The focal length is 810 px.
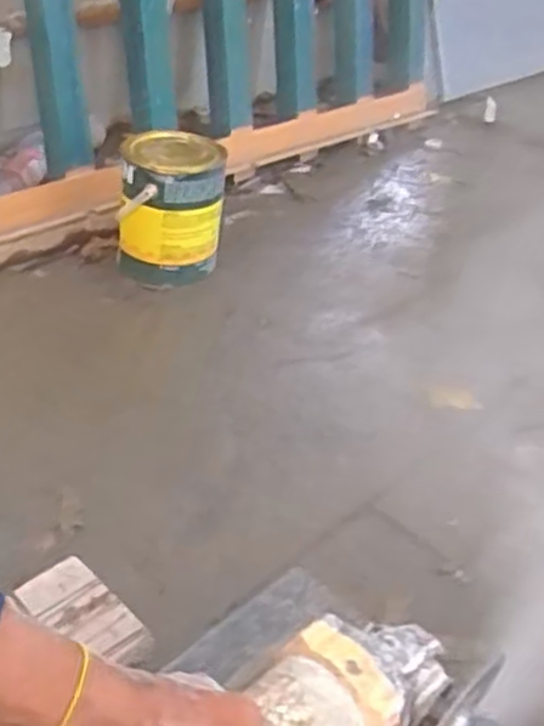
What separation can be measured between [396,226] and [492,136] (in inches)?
27.85

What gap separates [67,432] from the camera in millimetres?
970

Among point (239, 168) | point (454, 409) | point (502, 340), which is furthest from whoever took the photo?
point (239, 168)

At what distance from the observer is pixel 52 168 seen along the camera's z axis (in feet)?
4.68

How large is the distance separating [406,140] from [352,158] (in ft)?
0.61

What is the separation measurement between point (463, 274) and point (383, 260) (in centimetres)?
15.0

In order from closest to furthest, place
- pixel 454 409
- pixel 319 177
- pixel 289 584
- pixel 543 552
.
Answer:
pixel 289 584
pixel 543 552
pixel 454 409
pixel 319 177

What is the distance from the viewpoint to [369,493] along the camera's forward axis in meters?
0.97

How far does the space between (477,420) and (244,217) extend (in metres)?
0.63

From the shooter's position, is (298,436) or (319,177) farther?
(319,177)

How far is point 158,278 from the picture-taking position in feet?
4.19

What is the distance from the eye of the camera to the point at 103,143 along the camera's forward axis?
1.80 metres

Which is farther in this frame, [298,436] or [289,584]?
[298,436]

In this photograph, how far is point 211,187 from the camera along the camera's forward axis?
3.931ft

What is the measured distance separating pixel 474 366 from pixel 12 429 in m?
0.63

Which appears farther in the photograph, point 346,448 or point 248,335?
point 248,335

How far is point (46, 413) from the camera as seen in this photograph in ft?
3.28

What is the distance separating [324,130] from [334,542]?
1.11m

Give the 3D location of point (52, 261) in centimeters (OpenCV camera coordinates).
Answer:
(-36.3, -17.0, 129.9)

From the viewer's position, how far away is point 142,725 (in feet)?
1.31

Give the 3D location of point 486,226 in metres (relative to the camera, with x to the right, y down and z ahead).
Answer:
(0.373, -0.251, 1.515)

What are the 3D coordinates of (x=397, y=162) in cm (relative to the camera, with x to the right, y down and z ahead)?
(27.1, -45.2, 183.5)

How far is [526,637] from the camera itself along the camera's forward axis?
0.82 m
